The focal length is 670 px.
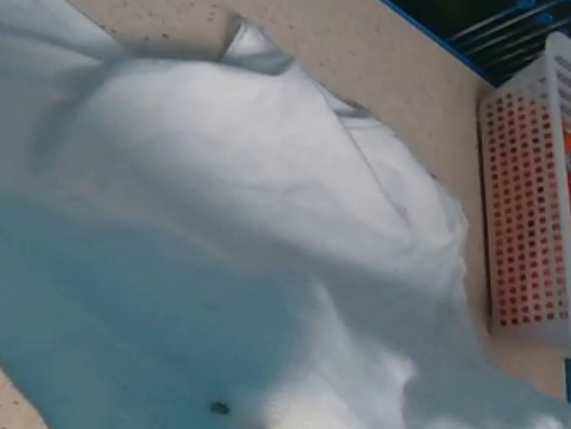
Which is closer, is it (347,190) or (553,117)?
(347,190)

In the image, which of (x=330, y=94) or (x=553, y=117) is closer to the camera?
(x=330, y=94)

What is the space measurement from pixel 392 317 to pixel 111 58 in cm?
32.4

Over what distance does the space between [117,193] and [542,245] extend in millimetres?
435

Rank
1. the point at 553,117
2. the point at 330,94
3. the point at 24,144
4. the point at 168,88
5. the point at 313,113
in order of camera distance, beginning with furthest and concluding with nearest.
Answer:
the point at 553,117, the point at 330,94, the point at 313,113, the point at 168,88, the point at 24,144

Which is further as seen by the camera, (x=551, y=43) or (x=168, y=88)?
(x=551, y=43)

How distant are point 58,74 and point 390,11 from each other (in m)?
0.40

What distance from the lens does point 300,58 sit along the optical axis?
584mm

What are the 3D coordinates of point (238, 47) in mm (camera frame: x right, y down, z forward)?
(-38, -131, 525)

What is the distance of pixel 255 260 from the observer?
486mm

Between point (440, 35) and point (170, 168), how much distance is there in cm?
44.9

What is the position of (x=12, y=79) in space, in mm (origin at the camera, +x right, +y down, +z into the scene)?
(-162, -81, 385)

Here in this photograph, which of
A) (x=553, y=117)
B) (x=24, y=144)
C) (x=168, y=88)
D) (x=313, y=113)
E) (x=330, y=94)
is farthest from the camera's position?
(x=553, y=117)

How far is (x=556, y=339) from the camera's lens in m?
0.63

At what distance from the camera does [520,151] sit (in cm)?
71.3

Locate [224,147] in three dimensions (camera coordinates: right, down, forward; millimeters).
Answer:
(-45, -48, 486)

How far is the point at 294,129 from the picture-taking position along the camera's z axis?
0.53 metres

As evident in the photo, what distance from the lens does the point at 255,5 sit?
1.829ft

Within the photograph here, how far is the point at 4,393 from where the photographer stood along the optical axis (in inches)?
13.64

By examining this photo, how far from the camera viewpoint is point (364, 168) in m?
0.58

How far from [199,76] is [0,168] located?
15.4 cm

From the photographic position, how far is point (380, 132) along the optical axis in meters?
0.60

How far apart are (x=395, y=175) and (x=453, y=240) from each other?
105mm
